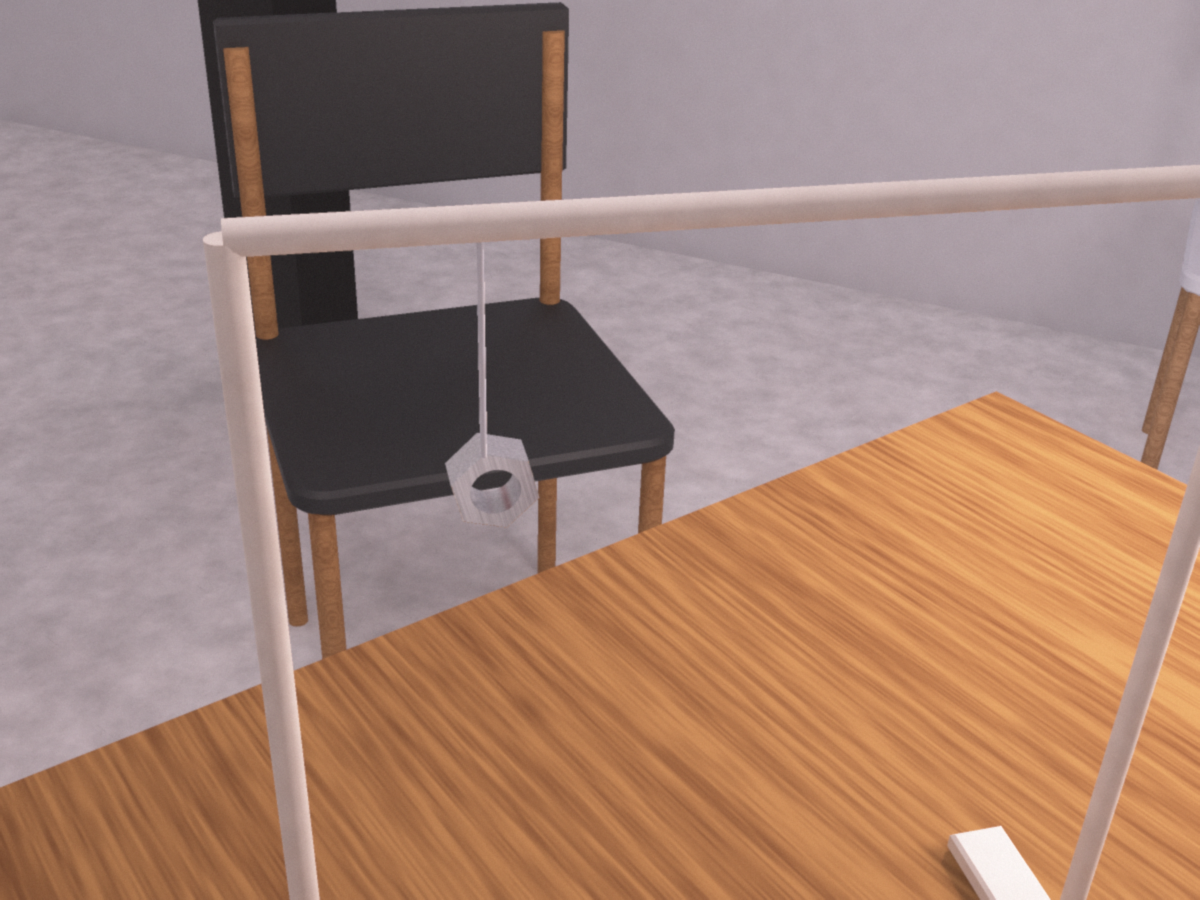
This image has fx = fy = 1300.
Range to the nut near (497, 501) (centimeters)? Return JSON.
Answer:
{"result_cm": 42.3}
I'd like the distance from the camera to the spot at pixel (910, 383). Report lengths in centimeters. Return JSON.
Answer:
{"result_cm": 260.5}
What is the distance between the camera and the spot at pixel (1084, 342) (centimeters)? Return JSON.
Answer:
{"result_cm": 279.7}
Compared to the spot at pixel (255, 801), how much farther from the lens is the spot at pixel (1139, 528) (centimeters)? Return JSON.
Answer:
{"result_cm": 26.0}
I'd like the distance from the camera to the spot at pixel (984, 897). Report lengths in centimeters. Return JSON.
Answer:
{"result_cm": 65.7}
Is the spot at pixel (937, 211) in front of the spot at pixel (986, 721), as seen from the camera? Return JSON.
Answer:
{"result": true}
